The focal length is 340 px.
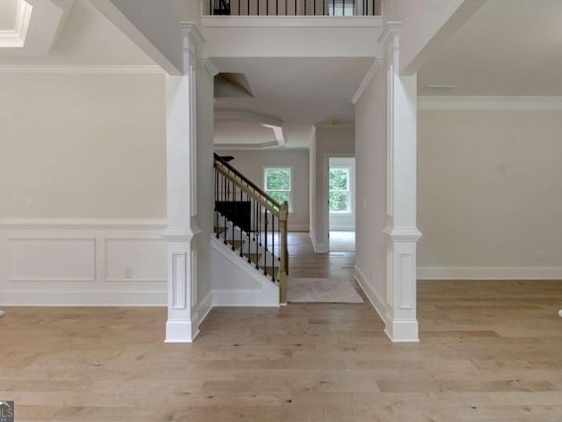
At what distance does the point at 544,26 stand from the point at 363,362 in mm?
3103

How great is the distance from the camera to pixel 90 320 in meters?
3.31

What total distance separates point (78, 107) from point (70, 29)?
0.81 metres

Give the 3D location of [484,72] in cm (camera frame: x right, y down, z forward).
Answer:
(232, -158, 396)

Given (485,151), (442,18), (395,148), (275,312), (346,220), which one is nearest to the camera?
(442,18)

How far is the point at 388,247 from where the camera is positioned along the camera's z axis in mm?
3098

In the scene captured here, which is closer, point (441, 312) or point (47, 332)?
point (47, 332)

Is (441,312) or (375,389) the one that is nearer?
(375,389)

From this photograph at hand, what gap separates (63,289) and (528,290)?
18.9ft

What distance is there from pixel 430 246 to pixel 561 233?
1910 mm

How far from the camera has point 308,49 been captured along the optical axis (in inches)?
131

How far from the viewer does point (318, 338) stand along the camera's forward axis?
293 centimetres

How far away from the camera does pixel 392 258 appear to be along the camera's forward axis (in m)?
2.98

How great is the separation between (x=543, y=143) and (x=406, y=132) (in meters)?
3.54

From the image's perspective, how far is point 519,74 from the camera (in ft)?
13.3

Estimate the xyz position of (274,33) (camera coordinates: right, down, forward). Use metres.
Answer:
(-0.07, -1.74, 3.30)

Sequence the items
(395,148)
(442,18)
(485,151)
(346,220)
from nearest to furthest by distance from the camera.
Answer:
(442,18) < (395,148) < (485,151) < (346,220)

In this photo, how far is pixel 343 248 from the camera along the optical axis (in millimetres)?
7941

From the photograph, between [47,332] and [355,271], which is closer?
[47,332]

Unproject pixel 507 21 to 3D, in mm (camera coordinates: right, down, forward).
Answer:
(1810, -1521, 2788)

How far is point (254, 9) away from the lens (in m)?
5.20

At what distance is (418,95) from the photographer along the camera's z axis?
15.9ft

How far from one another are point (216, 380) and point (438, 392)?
1.42m
